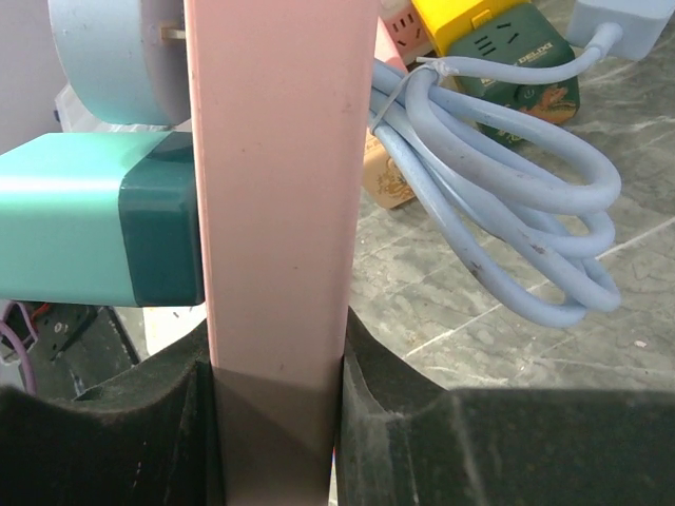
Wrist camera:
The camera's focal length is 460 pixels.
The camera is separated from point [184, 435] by three inches.
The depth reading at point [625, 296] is ten inches.
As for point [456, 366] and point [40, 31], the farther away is point [40, 31].
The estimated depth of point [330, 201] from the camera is three inches.
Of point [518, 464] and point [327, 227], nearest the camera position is point [518, 464].
